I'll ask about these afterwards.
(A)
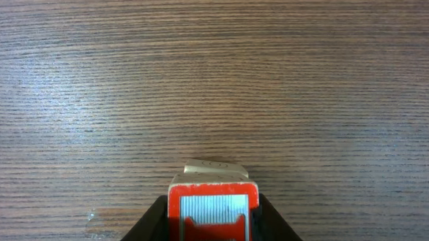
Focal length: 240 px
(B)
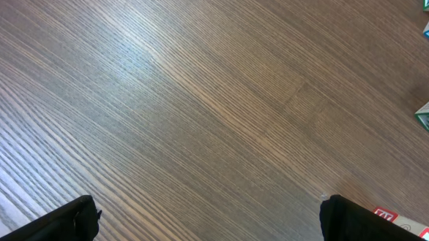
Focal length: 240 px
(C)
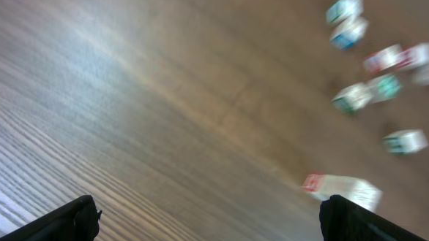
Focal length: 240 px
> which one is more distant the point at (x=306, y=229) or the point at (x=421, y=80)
point at (x=421, y=80)
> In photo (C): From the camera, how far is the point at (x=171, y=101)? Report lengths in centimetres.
32.7
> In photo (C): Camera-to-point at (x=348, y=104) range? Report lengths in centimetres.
36.6
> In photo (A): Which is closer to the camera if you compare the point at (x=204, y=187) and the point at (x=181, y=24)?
point at (x=204, y=187)
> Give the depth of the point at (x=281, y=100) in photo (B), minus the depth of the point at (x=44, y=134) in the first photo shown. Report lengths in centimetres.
14.5
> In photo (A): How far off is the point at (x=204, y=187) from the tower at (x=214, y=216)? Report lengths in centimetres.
1.0
